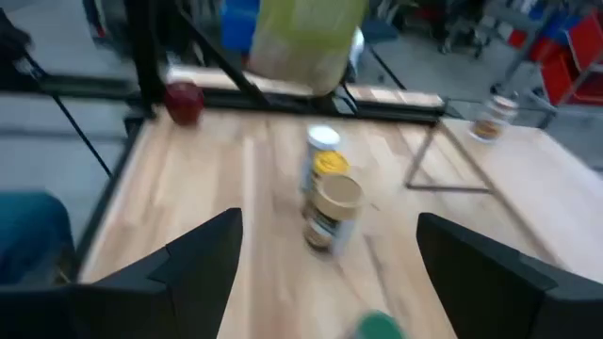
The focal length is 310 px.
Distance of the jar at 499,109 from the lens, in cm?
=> Roughly 41.6 cm.
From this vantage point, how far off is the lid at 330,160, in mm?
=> About 412 mm from the camera.
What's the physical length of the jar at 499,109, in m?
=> It comes to about 0.065 m.
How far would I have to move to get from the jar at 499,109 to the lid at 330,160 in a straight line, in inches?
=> Somewhere around 9.6 in.
